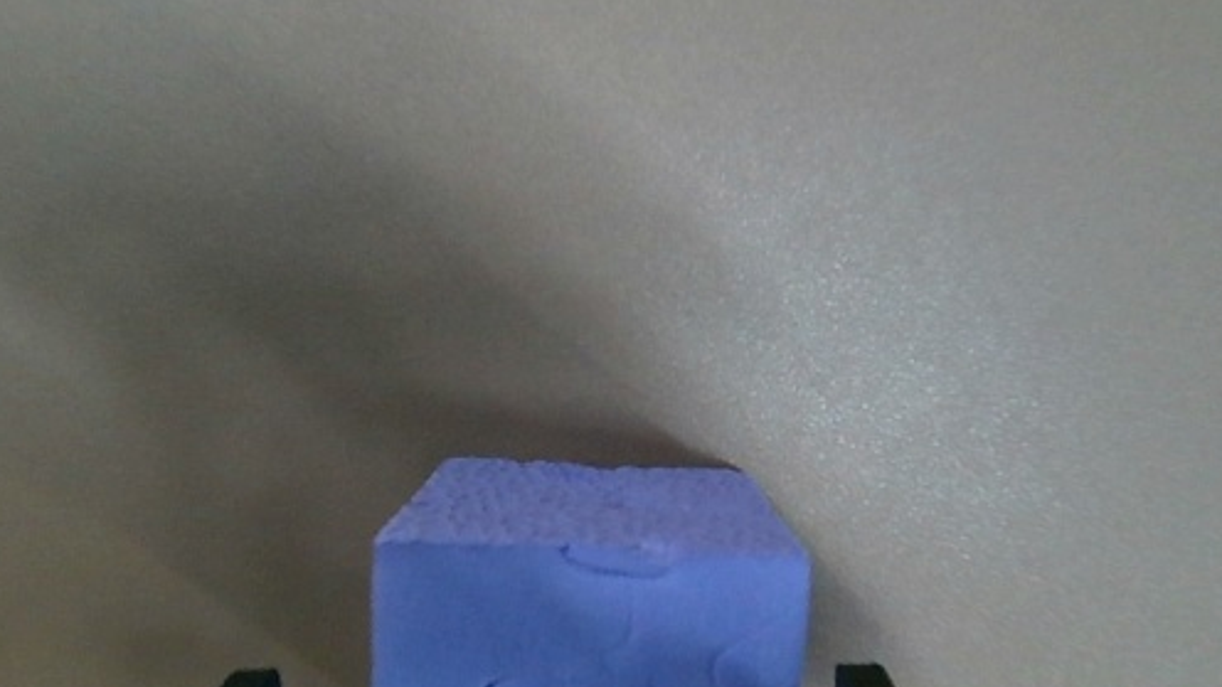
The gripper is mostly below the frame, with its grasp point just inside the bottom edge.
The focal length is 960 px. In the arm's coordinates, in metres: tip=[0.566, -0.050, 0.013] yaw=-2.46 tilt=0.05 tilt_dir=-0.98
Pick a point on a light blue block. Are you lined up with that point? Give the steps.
Light blue block: pixel (587, 631)
Where the gripper would land: (561, 680)
Error right in the picture ~ 0.007 m
Error up in the picture ~ 0.026 m
Picture right, in the arm's axes = (cos(yaw), sin(yaw)) = (cos(-2.46), sin(-2.46)) = (-0.777, -0.630)
Picture up, in the arm's axes = (-sin(yaw), cos(yaw)) = (0.630, -0.777)
Move = error right * picture right + error up * picture up = 0.007 * (-0.777, -0.630) + 0.026 * (0.630, -0.777) = (0.011, -0.025) m
New position = tip + move = (0.566, -0.050) + (0.011, -0.025) = (0.577, -0.075) m
Distance to move = sqrt(0.011**2 + (-0.025)**2) = 0.027 m
Lined up (within 0.02 m)? 0.027 >= 0.02, so no
